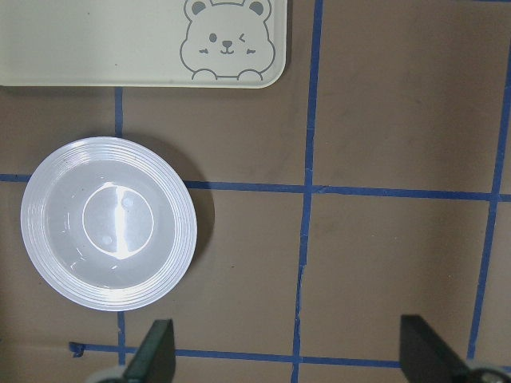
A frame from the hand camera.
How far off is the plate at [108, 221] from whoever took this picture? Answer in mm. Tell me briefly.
The depth of the plate at [108, 221] is 488 millimeters.
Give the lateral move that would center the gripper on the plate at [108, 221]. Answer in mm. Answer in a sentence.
In the left-right direction, the plate at [108, 221] is displaced from the claw by 208 millimeters to the left.
